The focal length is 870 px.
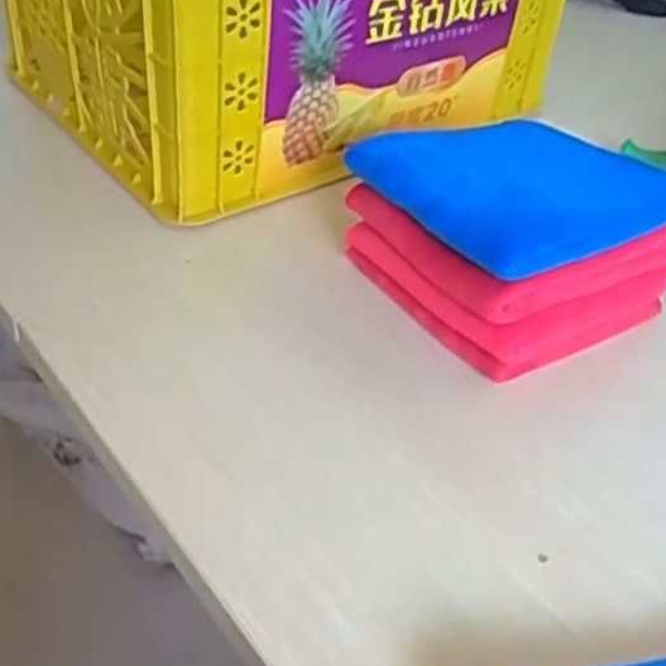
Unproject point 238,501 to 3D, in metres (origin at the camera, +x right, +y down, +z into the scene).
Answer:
(-0.059, 0.103, 0.547)

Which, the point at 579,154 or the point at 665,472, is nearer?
the point at 665,472

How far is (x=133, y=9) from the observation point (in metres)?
0.635

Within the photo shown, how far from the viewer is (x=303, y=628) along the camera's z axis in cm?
45.8

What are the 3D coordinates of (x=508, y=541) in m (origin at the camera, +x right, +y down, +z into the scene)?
(0.096, 0.114, 0.501)

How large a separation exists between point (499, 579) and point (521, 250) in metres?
0.195

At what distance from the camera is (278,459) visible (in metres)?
0.569

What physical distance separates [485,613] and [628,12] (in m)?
1.096

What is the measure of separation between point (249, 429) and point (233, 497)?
0.213 feet

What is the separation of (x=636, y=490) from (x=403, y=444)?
0.140m

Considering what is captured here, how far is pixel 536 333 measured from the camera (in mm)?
583

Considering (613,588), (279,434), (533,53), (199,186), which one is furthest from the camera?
(533,53)

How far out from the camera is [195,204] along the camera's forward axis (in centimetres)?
71.2

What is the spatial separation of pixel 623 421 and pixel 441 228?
165mm

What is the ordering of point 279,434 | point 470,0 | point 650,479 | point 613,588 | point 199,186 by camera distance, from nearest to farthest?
point 613,588 < point 650,479 < point 279,434 < point 199,186 < point 470,0

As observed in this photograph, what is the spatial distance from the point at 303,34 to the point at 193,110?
0.353 ft

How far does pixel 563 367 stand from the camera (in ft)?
2.028

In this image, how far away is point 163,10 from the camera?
1.993 ft

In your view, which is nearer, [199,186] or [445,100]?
[199,186]

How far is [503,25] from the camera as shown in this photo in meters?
0.849

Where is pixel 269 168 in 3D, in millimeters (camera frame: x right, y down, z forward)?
(-54, -141, 739)

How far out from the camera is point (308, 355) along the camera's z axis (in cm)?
66.4

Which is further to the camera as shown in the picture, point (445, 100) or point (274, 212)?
point (445, 100)
